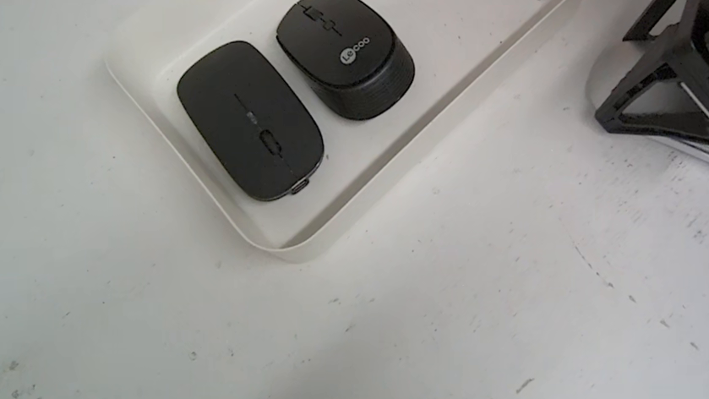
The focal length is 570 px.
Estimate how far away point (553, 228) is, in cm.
31.5
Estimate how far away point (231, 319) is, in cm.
30.5
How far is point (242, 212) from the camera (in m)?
0.329
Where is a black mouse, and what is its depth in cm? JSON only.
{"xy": [255, 123], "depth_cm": 33.2}
